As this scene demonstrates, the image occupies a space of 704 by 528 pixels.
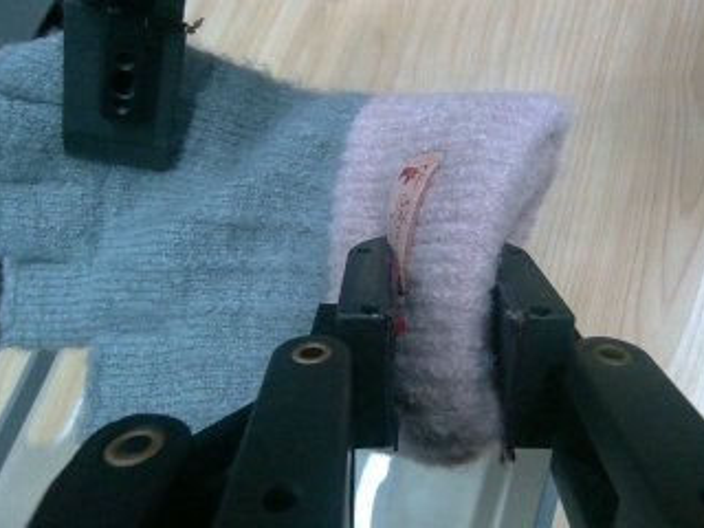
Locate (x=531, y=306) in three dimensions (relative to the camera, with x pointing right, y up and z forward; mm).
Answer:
(29, -7, 75)

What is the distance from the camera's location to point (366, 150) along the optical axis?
0.442 feet

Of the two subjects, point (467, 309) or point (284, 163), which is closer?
point (467, 309)

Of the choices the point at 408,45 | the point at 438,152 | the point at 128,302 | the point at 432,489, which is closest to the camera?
the point at 438,152

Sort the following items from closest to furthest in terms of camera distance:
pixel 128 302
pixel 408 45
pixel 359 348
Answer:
pixel 359 348 < pixel 128 302 < pixel 408 45

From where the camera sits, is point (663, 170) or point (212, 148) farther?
point (663, 170)

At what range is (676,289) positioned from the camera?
0.220 meters

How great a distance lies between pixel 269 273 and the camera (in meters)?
0.138

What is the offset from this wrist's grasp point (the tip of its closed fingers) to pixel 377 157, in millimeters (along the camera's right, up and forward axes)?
(-12, 37, 18)

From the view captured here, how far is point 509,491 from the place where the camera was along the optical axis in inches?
8.71

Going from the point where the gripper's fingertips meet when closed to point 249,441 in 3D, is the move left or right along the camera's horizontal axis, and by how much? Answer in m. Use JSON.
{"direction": "left", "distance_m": 0.030}

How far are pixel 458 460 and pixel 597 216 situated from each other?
0.205 meters

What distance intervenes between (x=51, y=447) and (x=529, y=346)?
33.7cm

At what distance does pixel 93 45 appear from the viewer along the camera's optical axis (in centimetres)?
9.5

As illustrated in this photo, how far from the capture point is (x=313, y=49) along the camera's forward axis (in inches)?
15.22

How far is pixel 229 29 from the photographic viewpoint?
44.4 cm

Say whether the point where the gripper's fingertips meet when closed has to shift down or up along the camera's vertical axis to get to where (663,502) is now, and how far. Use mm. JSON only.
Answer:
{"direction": "down", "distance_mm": 16}

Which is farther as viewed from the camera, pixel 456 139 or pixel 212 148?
pixel 212 148

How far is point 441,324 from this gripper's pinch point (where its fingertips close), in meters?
0.025

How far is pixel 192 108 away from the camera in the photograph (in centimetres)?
14.5

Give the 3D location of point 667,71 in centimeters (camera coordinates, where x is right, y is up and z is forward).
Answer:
(17.9, 10.9, 25.5)

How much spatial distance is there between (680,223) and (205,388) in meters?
0.234

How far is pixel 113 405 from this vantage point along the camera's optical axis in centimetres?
11.8

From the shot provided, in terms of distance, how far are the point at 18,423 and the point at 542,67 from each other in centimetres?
41.2

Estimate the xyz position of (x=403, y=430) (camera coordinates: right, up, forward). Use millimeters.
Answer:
(10, -32, 92)

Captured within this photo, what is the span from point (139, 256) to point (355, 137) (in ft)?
0.225

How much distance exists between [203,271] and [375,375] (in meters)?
0.074
